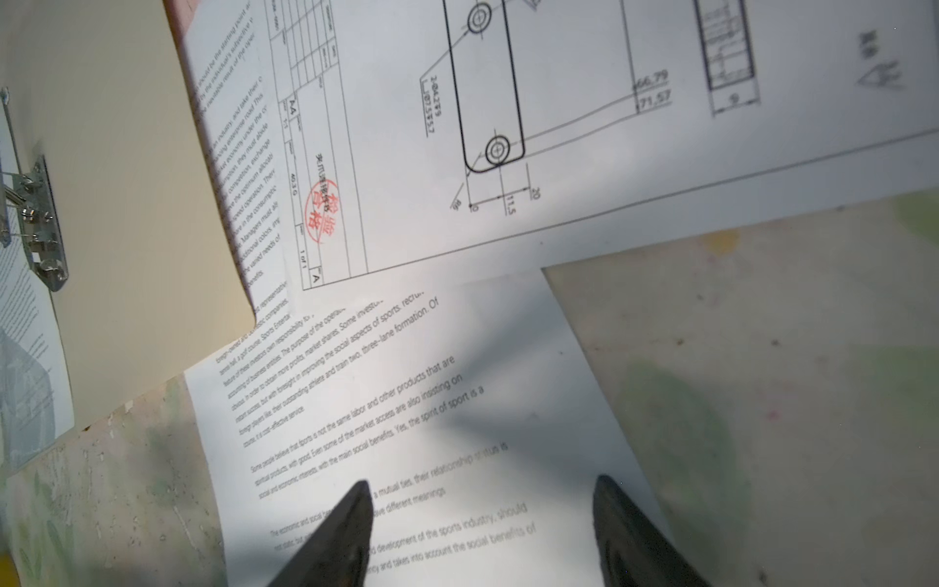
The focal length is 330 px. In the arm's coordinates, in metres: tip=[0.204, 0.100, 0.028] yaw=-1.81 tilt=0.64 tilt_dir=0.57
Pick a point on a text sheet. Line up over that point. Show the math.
Text sheet: at (458, 406)
Where the gripper would land: (495, 466)
Error right in the picture ~ -0.014 m
Error up in the picture ~ 0.017 m
Picture right, in the arm's axes = (cos(yaw), sin(yaw)) = (cos(-1.81), sin(-1.81)) = (-0.237, -0.972)
Picture up, in the arm's axes = (-sin(yaw), cos(yaw)) = (0.972, -0.237)
Move = error right * picture right + error up * picture up = -0.014 * (-0.237, -0.972) + 0.017 * (0.972, -0.237) = (0.020, 0.010) m
Goal = tip + move = (0.204, 0.100) + (0.020, 0.010) = (0.224, 0.110) m
Distance to move = sqrt(0.020**2 + 0.010**2) = 0.022 m
Already lined up (within 0.02 m)? 0.022 >= 0.02, so no
